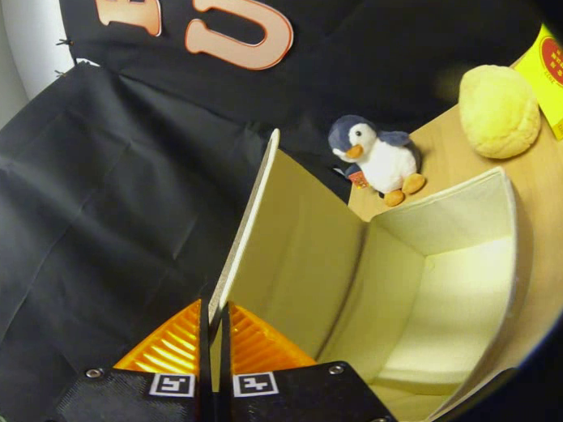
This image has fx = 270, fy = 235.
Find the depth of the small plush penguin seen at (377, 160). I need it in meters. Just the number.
0.501
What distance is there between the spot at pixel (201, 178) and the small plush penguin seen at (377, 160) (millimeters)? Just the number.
671
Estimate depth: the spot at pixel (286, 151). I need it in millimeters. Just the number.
1005
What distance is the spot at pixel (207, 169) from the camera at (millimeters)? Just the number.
980
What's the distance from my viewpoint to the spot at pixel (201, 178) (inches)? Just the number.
37.6
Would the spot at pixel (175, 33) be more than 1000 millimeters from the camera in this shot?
no
